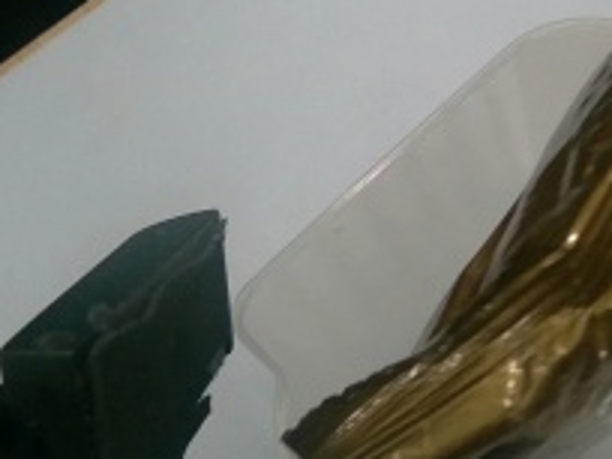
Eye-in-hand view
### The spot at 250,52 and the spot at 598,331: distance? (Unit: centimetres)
29.6

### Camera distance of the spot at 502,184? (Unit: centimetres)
18.9

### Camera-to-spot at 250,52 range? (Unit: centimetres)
33.2

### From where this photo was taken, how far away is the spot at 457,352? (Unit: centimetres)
6.0

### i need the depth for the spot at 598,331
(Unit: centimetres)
5.8

